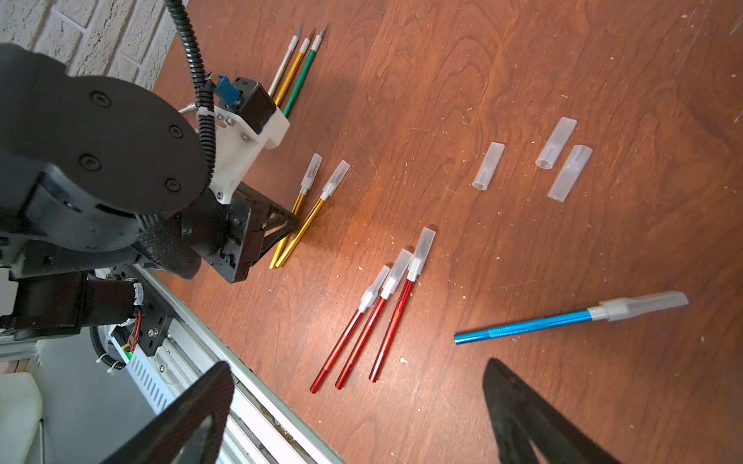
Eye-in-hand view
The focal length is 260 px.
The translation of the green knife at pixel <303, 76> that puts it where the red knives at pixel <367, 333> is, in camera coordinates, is 8.2 cm right, 28.3 cm down and 10.2 cm back.
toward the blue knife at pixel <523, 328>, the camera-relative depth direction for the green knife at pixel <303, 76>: closer
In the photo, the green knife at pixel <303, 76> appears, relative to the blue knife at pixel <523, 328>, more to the left.
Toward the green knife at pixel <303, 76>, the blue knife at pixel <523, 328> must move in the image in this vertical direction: up.
